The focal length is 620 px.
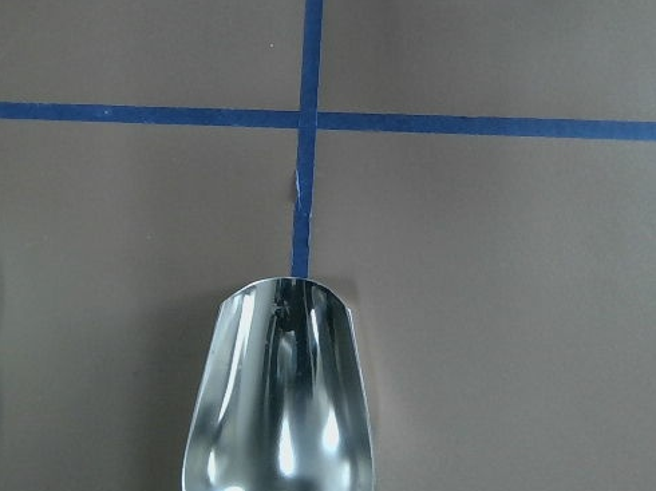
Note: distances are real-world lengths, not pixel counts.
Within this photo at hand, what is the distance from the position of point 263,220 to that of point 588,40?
0.668 ft

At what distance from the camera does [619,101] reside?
0.333 m

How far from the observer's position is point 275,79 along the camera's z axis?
34.9cm

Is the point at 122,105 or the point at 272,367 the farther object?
the point at 122,105

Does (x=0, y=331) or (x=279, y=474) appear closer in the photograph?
(x=279, y=474)

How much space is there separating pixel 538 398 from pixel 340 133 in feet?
0.600

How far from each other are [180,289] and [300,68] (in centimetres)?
14.5

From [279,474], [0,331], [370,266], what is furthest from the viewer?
[0,331]

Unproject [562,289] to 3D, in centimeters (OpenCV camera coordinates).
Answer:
(12.8, 2.4, 34.1)

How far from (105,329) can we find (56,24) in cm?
18.3

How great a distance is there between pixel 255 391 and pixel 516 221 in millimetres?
169

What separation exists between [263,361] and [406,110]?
0.521 feet

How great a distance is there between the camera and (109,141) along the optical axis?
1.182ft

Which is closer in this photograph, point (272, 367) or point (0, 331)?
point (272, 367)

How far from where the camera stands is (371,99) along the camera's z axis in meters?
0.345

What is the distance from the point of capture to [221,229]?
357 millimetres

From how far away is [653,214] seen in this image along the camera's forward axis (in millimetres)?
335

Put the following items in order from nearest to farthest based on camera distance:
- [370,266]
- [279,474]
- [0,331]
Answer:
[279,474] < [370,266] < [0,331]

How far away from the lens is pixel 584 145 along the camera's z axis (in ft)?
1.103

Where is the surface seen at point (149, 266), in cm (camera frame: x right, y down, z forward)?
(-10.5, 1.2, 36.2)

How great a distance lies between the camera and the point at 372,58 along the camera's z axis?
0.344 m

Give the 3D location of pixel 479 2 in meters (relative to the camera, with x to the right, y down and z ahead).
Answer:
(0.084, -0.134, 0.337)

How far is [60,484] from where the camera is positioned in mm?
373
